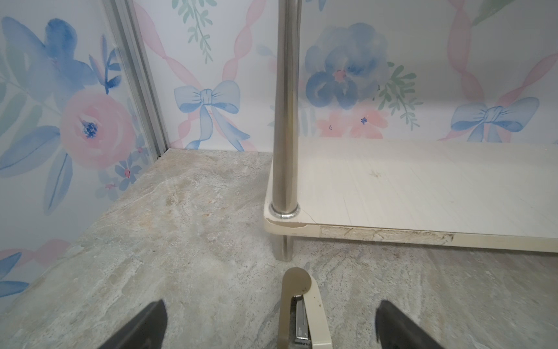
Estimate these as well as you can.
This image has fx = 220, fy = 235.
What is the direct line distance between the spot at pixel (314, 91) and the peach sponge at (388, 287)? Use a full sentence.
I don't see the peach sponge anywhere in the frame.

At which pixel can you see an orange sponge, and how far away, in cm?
I can't see the orange sponge here.

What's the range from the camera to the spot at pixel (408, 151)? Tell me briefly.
Somewhere near 32.7 cm.

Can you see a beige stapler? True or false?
true

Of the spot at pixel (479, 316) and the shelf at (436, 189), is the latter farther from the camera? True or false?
true

